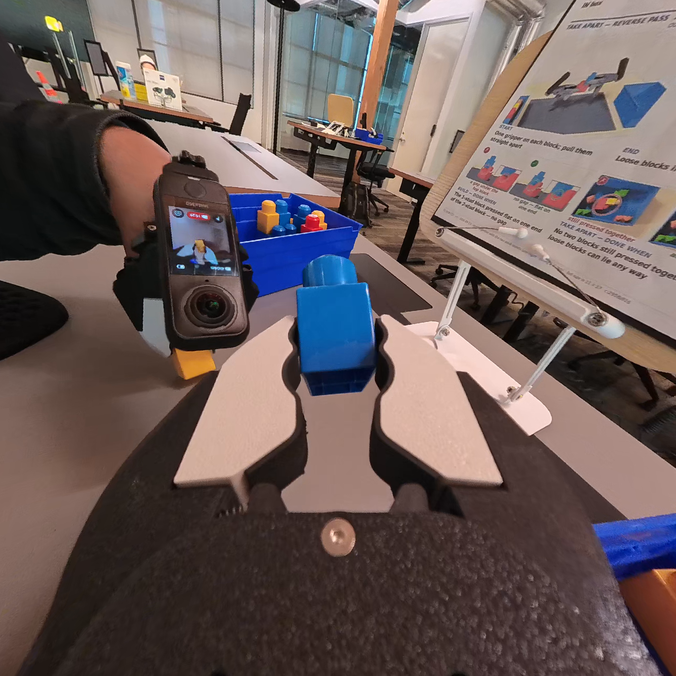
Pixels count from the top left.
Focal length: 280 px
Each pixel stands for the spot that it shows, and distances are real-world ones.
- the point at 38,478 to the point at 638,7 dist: 62.7 cm
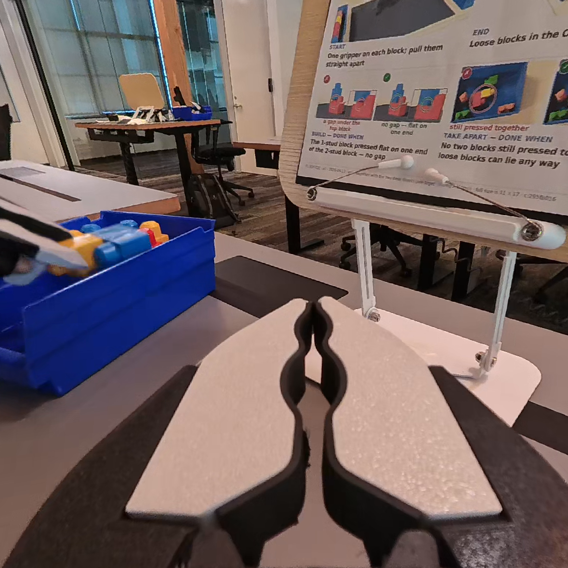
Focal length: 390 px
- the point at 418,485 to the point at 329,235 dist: 319.5 cm
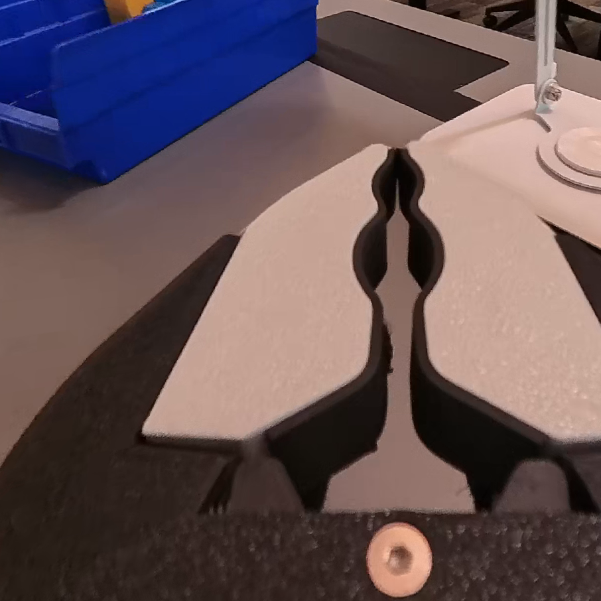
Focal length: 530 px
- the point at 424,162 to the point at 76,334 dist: 23.4 cm
